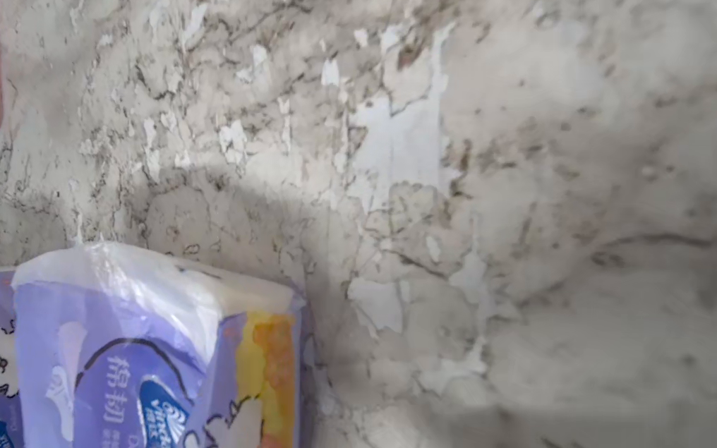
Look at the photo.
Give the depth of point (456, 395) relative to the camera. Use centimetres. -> About 10.8 centimetres.
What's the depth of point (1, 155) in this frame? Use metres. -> Approximately 0.242 metres.
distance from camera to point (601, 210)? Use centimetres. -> Maybe 9.5 centimetres.
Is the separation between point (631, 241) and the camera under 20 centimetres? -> Yes
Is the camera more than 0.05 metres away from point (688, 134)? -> Yes
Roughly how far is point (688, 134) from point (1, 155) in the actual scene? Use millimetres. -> Around 301 millimetres.
